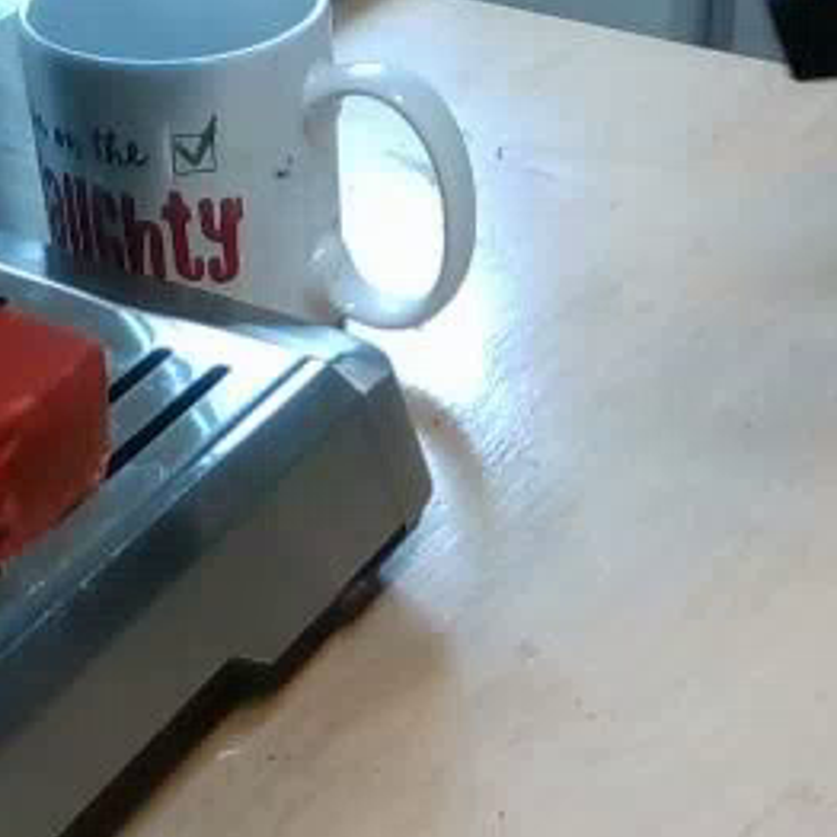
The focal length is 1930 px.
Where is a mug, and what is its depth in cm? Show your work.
Location: (196, 142)
Edges: (33, 134), (458, 134)
Size in the image = 458 - 33 = 425 px
Actual size ≈ 10.9 cm
Depth = focal length × actual size / size in the image = 1930 × 10.9 / 425 = 49.5 cm
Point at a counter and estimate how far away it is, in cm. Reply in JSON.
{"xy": [797, 621], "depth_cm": 44.0}
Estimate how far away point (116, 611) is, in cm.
37.3
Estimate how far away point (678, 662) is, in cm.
43.0
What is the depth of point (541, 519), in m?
0.47
